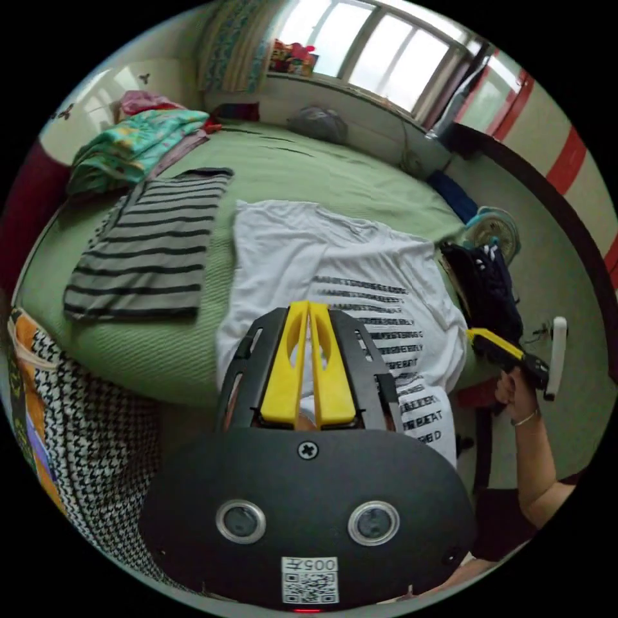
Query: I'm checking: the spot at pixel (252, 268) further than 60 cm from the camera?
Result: no
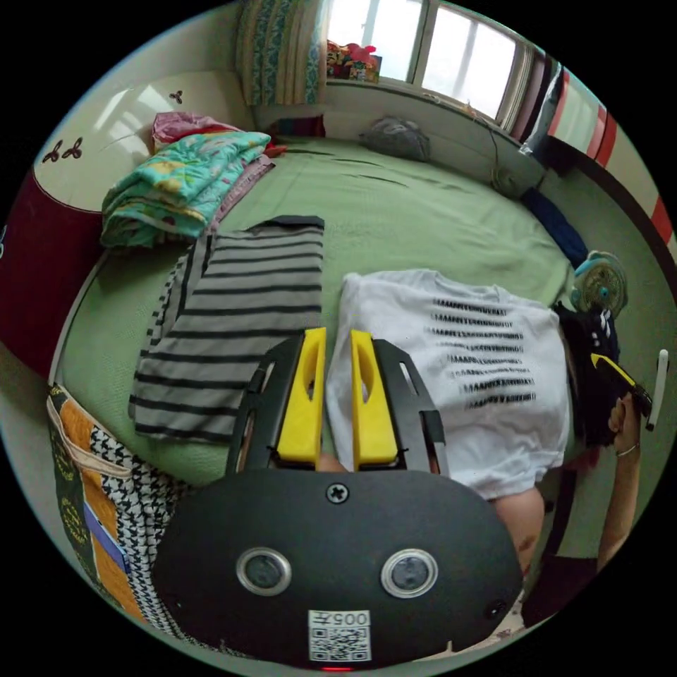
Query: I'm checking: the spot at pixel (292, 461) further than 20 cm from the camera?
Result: no
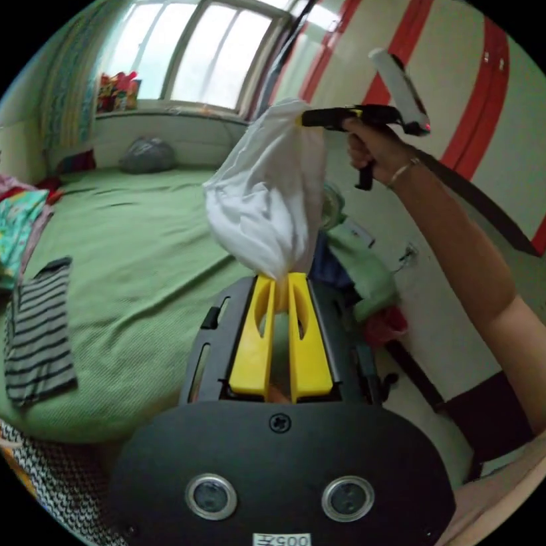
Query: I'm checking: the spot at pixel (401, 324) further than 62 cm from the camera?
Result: yes
